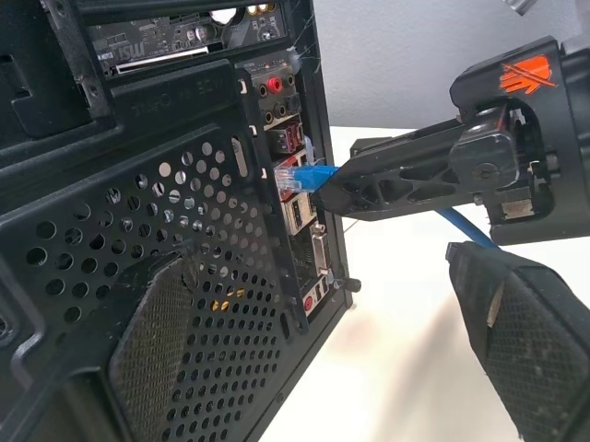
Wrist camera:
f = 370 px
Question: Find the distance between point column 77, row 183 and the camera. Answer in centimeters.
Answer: 11.1 cm or so.

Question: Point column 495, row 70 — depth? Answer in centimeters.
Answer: Roughly 10.8 cm.

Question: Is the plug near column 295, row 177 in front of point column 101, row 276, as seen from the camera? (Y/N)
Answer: N

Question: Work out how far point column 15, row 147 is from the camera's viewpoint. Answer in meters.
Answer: Estimated at 0.097 m.

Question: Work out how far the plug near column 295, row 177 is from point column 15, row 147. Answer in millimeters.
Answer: Estimated: 110 mm.

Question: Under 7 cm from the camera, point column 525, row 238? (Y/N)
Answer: N

